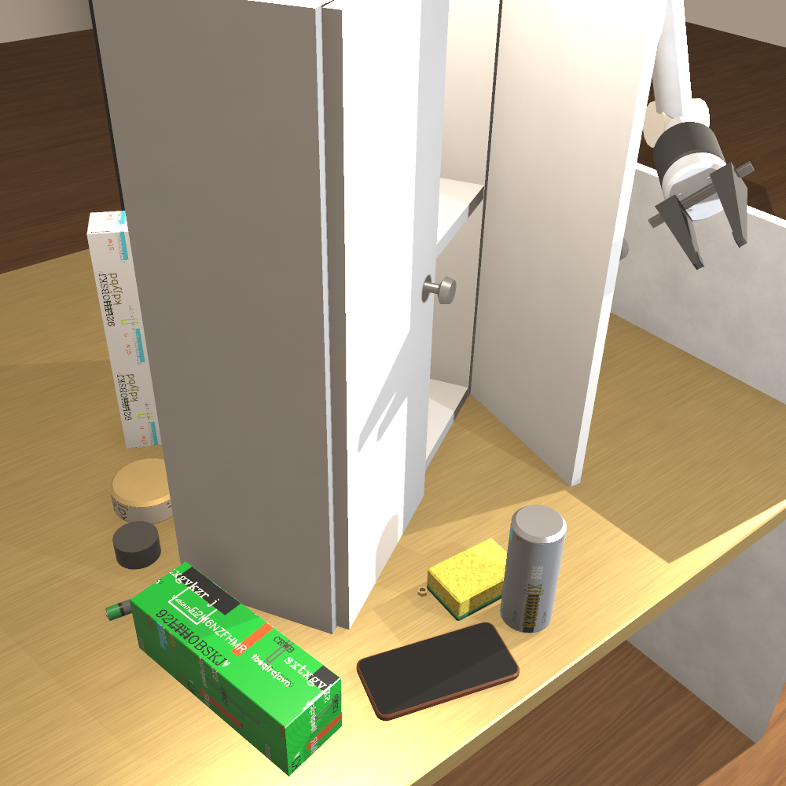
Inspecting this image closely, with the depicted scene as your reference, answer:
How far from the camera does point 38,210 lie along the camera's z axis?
126.94 inches

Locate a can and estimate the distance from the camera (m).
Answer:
(532, 567), 0.899 m

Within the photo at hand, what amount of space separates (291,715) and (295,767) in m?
0.066

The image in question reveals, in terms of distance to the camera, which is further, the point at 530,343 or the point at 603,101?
the point at 530,343

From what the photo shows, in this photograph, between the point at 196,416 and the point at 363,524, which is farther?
the point at 363,524

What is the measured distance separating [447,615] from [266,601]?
18.7cm

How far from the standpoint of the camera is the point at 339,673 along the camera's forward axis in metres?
0.913

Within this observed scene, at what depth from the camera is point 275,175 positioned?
682 millimetres

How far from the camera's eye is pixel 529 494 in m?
1.132

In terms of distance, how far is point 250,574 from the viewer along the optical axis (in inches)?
37.33

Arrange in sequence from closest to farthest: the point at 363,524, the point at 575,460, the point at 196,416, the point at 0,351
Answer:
1. the point at 196,416
2. the point at 363,524
3. the point at 575,460
4. the point at 0,351

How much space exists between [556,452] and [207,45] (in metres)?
0.674

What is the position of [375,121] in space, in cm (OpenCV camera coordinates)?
(-1.3, -20.3, 70.4)

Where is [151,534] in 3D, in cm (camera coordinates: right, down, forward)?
(-26.4, 15.4, 102.7)

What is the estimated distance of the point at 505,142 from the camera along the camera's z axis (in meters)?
1.065

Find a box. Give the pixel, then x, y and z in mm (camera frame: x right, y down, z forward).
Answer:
(239,666), at (-136, 241, 831)

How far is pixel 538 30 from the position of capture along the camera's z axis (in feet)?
3.156

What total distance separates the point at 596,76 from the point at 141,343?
1.922 ft

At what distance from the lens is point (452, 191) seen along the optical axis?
1.096 metres
